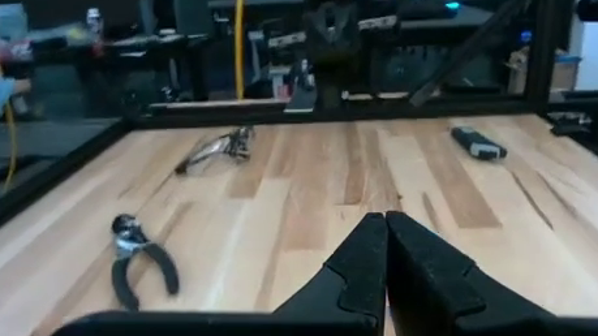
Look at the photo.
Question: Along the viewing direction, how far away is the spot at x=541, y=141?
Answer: 578 mm

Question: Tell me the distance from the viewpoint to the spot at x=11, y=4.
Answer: 2522 mm

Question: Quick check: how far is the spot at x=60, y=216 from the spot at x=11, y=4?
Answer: 2605 mm

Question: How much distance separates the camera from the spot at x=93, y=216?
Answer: 520 mm

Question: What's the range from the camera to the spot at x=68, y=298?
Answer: 388 mm

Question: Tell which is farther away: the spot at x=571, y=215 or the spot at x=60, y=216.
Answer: the spot at x=60, y=216

